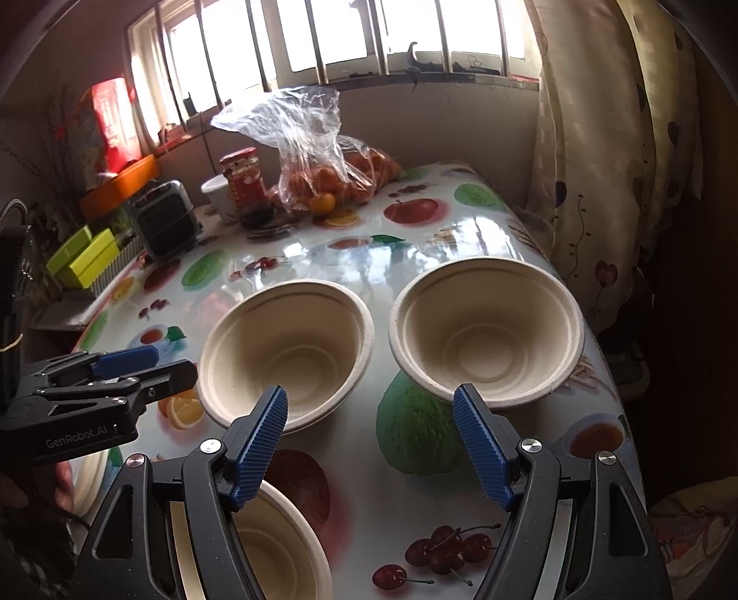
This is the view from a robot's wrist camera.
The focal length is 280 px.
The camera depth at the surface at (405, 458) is 0.163m.
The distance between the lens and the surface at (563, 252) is 0.373m.
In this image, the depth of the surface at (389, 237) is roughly 0.351m.
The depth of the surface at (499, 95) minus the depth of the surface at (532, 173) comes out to -0.088m.
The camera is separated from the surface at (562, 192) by 0.338m.
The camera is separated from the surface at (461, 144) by 0.531m.
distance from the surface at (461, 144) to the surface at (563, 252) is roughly 0.337m
